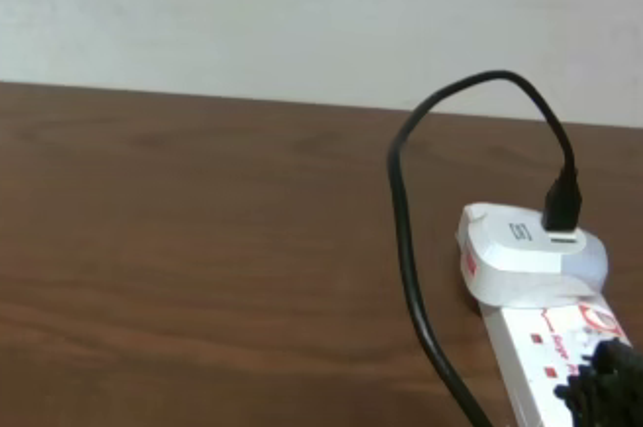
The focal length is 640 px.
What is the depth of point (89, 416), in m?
0.295
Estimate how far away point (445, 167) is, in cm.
51.1
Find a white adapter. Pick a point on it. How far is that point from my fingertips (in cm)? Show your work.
Where the fingertips would meet: at (245, 414), depth ≈ 9.5 cm
White adapter: at (534, 271), depth ≈ 31.7 cm
Ahead = object depth - fingertip depth = 31.7 - 9.5 = 22.2 cm
Right of the fingertips ≈ 14.4 cm
Down from the fingertips ≈ 1.0 cm
Straight-line distance = sqrt(ahead^2 + right^2 + down^2) = sqrt(22.2^2 + 14.4^2 + 1.0^2) = 26.5 cm
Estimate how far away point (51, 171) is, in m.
0.492
